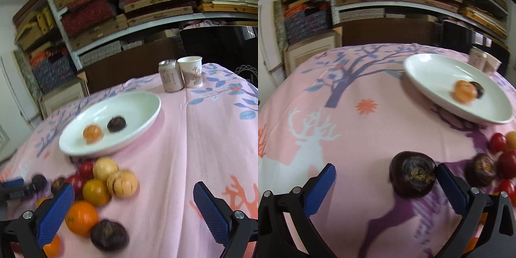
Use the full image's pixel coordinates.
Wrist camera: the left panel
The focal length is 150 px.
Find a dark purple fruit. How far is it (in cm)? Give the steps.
Pixel: (116, 123)
Edge pixels: (107, 129), (125, 119)
Size in pixels = sqrt((125 - 107)**2 + (129 - 119)**2) = 21 px
Actual size ~ 4.3 cm
Distance from the camera = focal length * actual size / size in pixels = 150 * 4.3 / 21 = 30.7 cm
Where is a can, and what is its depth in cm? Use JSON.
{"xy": [169, 75], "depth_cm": 38.5}
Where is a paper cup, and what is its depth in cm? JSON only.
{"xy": [191, 71], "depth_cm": 35.4}
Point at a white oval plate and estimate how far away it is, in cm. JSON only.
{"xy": [148, 105], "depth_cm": 36.0}
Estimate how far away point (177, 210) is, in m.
0.150
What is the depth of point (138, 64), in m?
1.081
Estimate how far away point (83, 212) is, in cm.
15.1
